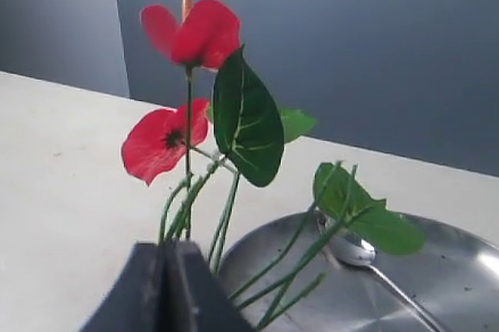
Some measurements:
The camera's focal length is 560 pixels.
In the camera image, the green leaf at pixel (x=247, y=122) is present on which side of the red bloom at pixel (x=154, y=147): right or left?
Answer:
right
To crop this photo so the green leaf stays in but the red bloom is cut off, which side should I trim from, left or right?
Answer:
left
